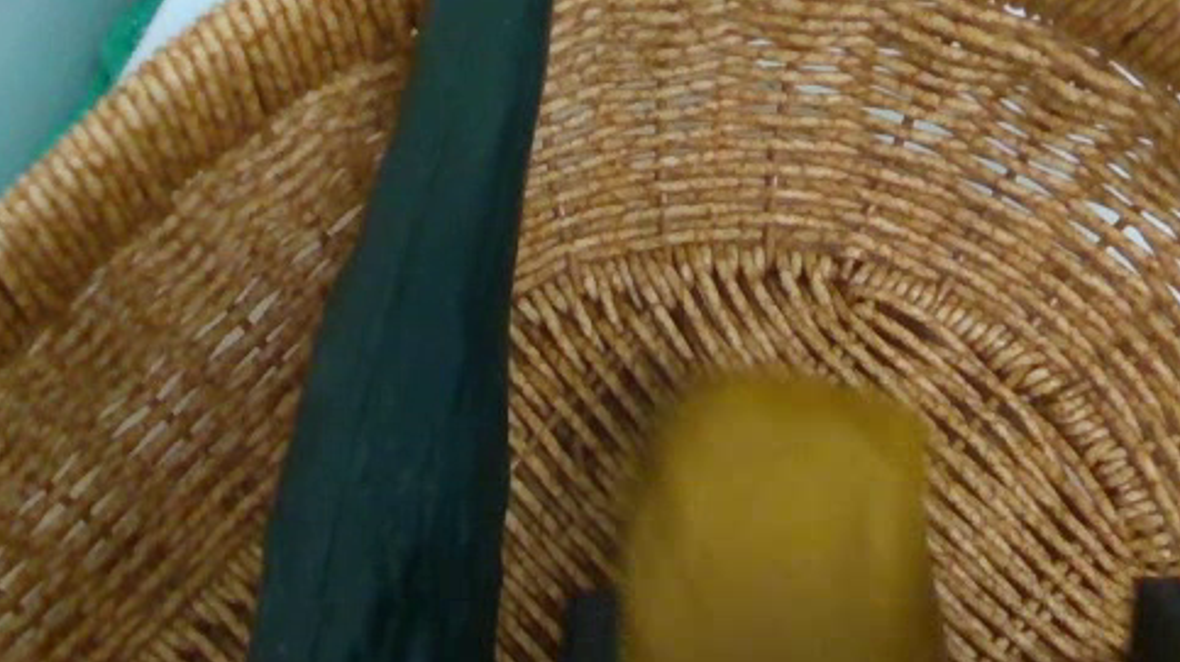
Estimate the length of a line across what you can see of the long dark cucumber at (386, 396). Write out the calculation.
True size ≈ 2.8 cm
Edge pixels: (306, 387), (503, 409)
Apparent size = √((503 − 306)² + (409 − 387)²) = 198 px
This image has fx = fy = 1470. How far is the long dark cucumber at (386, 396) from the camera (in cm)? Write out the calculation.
Depth = focal length × true size / apparent size = 1470 × 2.8 / 198 = 20.8 cm
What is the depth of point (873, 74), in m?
0.28
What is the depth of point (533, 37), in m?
0.24
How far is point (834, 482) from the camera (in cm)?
27.2
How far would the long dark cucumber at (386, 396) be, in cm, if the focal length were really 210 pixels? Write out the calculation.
Depth = focal length × true size / apparent size = 210 × 2.8 / 198 = 3.0 cm
